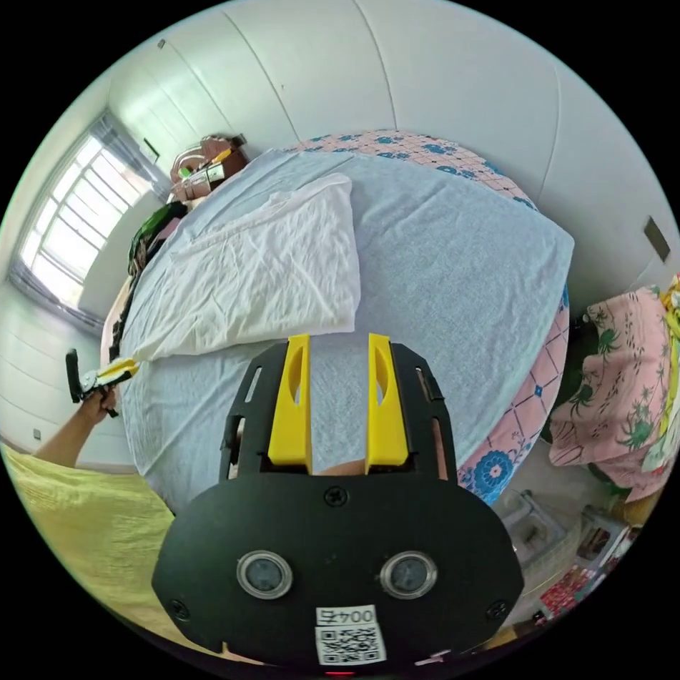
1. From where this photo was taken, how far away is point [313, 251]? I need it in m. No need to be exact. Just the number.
0.31
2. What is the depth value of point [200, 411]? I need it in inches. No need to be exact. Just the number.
11
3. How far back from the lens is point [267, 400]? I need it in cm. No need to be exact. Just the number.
8
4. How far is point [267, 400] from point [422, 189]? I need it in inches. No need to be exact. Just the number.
18
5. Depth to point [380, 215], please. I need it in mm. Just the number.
317
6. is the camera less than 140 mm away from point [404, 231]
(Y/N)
N.
